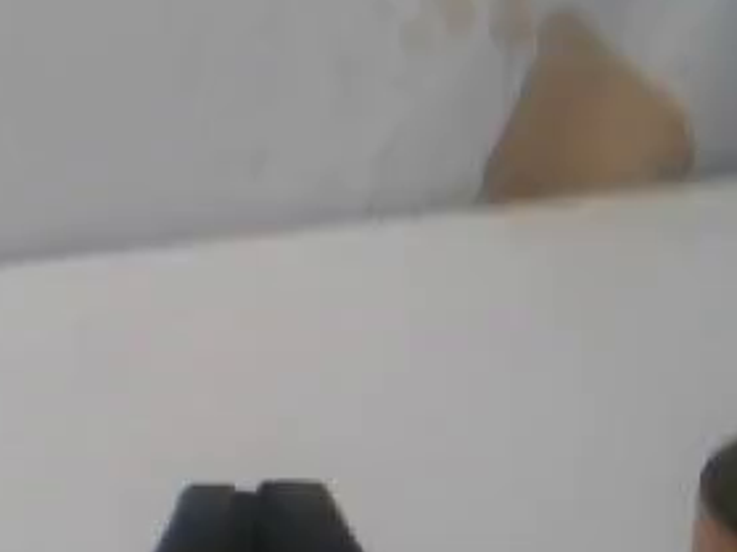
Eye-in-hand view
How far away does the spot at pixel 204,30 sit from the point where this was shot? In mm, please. 730 millimeters from the camera.
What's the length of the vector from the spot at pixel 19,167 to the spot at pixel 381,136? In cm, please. About 22.2 centimeters.
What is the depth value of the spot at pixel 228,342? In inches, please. Somewhere near 25.6 inches.
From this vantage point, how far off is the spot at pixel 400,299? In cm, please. About 66.4 centimeters.
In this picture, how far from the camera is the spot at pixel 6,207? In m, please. Around 0.787 meters.
